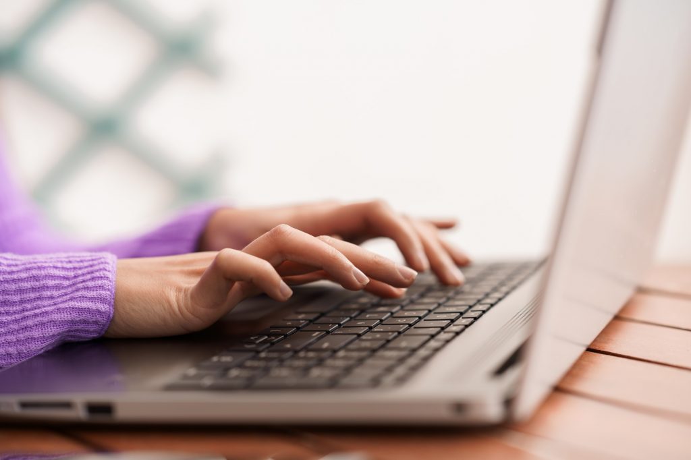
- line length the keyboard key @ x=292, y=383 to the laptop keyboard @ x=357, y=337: 8.7 centimetres
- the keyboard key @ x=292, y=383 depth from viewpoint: 55.2 centimetres
